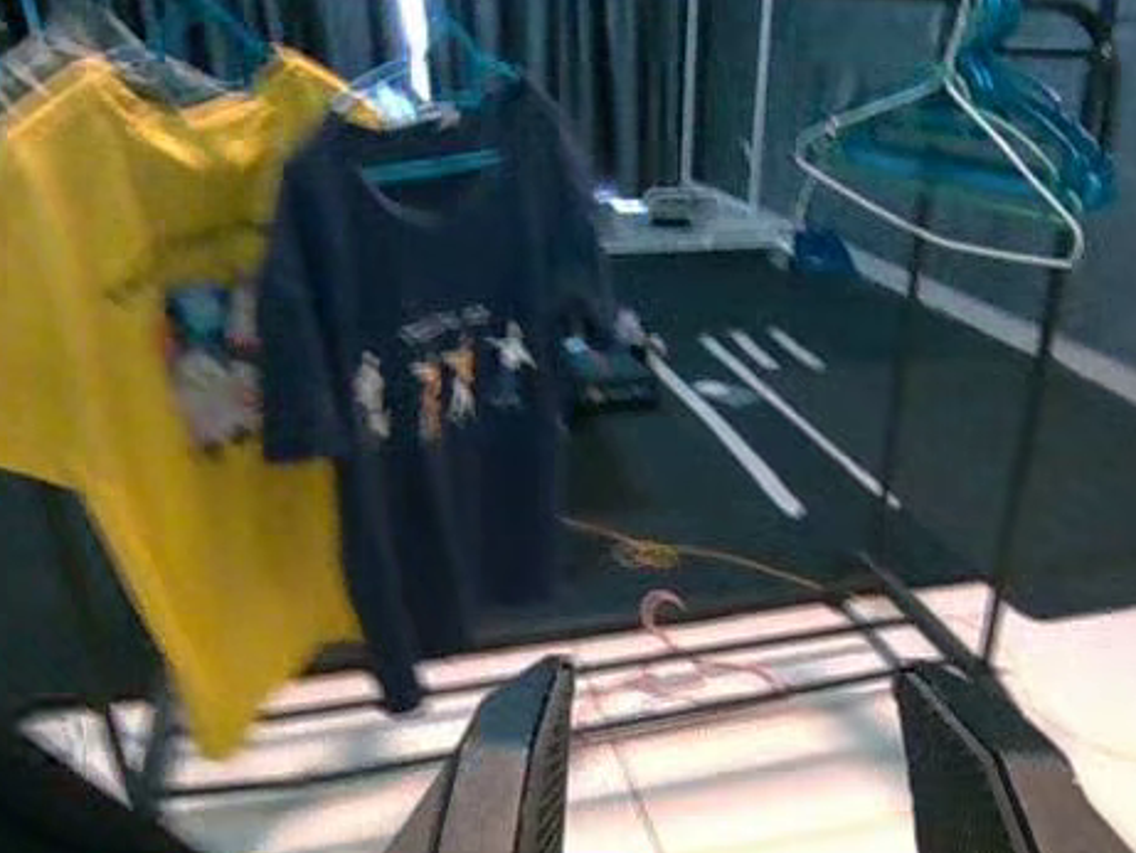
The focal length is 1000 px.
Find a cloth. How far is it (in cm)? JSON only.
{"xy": [417, 302], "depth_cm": 82.7}
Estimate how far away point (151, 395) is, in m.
0.777
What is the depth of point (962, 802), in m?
0.089
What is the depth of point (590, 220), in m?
0.924
